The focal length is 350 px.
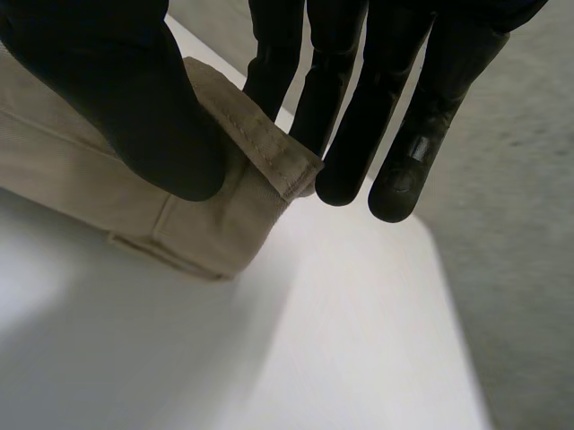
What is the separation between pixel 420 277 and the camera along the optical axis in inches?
18.10

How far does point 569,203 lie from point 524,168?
105mm

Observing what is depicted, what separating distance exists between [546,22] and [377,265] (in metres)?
0.476

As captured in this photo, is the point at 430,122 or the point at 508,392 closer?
the point at 430,122

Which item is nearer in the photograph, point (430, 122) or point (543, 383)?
point (430, 122)

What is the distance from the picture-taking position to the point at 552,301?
0.707 m

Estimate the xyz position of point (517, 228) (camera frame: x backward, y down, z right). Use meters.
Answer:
(-0.666, 0.032, 0.445)

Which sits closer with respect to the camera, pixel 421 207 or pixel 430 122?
pixel 430 122

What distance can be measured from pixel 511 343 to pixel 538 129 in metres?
0.468

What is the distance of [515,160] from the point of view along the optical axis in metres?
0.620

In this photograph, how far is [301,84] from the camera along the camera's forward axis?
650 mm

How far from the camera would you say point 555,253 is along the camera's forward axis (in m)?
0.667

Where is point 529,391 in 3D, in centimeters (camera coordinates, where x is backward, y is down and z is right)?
(-80.7, 41.5, 56.7)

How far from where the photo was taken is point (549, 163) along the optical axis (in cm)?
60.9

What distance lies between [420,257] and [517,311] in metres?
0.388

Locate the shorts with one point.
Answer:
(108, 187)

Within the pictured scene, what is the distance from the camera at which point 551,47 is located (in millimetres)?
544

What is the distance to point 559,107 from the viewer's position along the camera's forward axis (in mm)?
572
